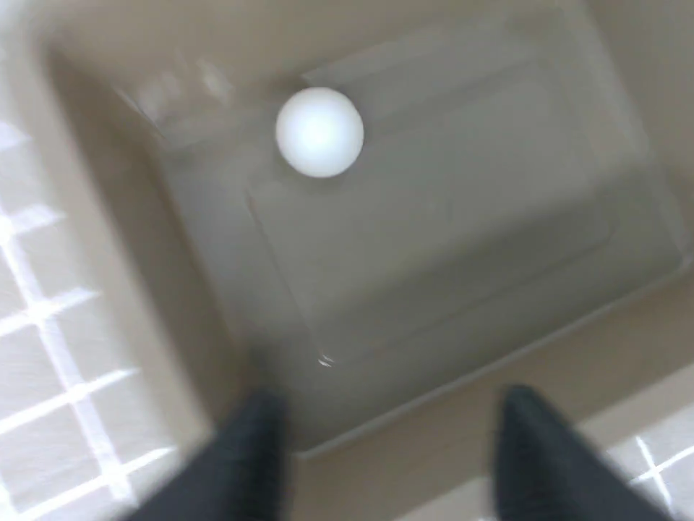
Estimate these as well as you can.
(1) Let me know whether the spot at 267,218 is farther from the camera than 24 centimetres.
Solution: yep
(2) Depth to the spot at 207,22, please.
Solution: 25.5 centimetres
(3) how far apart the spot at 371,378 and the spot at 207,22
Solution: 17.5 centimetres
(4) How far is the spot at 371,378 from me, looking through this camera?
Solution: 31.9 centimetres
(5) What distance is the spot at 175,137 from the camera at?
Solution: 31.9 centimetres
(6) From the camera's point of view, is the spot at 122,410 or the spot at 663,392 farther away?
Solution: the spot at 122,410
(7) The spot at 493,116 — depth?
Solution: 34.6 centimetres
